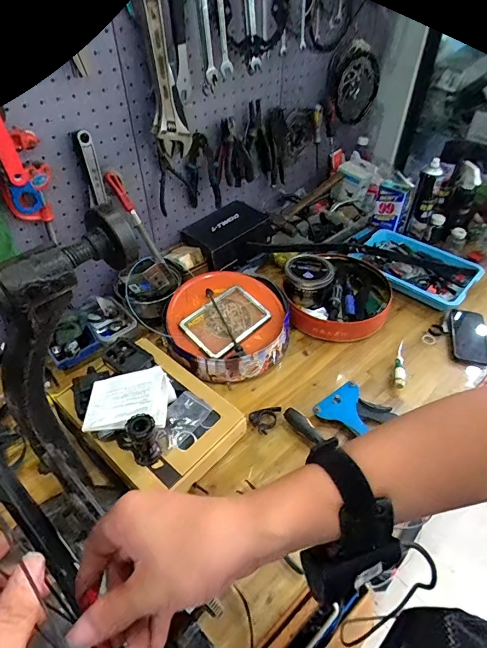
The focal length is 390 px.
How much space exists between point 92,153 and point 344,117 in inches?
29.65

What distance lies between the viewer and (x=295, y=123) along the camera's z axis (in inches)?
42.75

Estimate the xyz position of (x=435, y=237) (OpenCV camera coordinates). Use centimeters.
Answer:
(59.3, -26.6, 120.7)

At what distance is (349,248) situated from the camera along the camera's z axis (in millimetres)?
1141

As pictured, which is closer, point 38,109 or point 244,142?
point 38,109

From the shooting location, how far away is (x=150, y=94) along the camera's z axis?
804 millimetres

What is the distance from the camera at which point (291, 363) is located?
2.985ft

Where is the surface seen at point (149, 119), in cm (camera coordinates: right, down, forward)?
(-20.1, -43.7, 83.3)

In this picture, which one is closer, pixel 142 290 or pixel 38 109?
pixel 38 109

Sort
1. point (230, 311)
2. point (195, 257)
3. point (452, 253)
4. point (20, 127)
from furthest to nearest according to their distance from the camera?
point (452, 253) > point (195, 257) > point (230, 311) > point (20, 127)

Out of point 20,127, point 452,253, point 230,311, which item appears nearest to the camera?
point 20,127

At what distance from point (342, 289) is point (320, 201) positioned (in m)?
0.396

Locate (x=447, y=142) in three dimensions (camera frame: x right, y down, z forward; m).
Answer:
(0.603, -0.538, 1.155)

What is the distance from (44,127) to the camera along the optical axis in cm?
72.4

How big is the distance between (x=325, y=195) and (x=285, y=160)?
210mm

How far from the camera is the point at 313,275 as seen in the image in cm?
99.5

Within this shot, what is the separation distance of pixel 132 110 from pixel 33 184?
255 mm

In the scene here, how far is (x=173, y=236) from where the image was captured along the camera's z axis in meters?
1.059

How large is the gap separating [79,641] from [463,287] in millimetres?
1167

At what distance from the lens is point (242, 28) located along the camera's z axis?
0.826 meters

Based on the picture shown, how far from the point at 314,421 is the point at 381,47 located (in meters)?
1.099

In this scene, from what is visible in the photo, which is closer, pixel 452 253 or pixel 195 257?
pixel 195 257

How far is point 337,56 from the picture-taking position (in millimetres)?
1038
